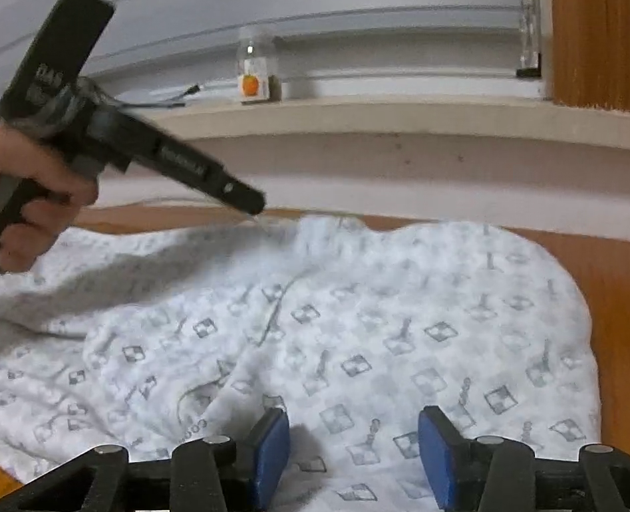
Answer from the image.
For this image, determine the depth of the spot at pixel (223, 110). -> I'd estimate 48.3 centimetres.
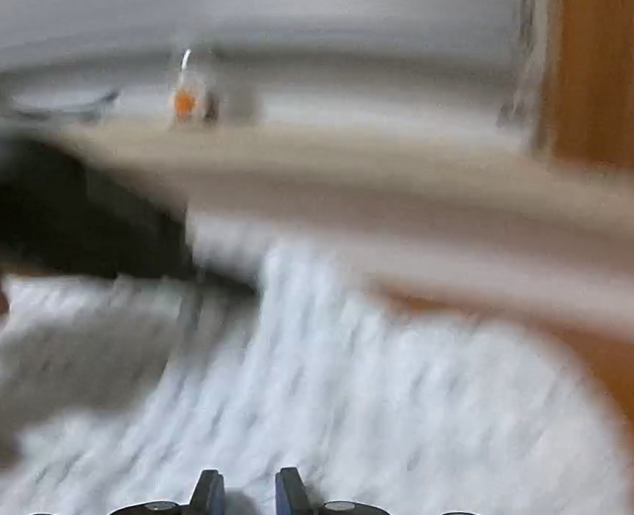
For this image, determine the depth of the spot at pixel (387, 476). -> I'd estimate 21.1 centimetres.
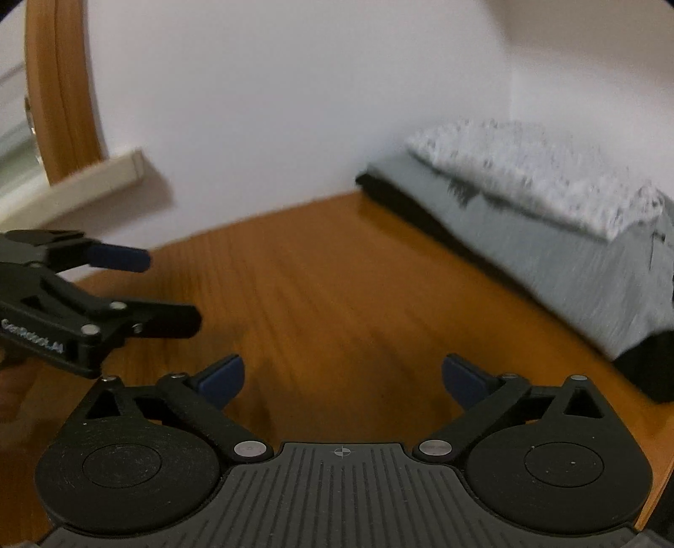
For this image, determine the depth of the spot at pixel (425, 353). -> I'd estimate 15.9 centimetres.
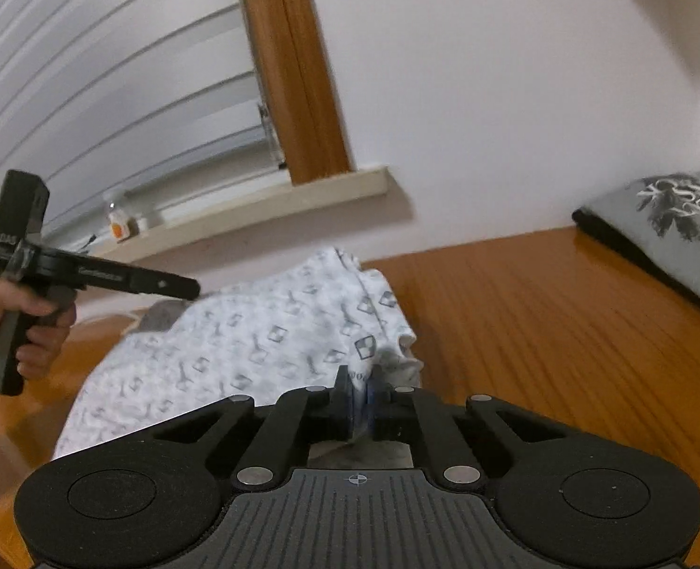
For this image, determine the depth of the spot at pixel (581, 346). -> I'd estimate 20.4 centimetres.
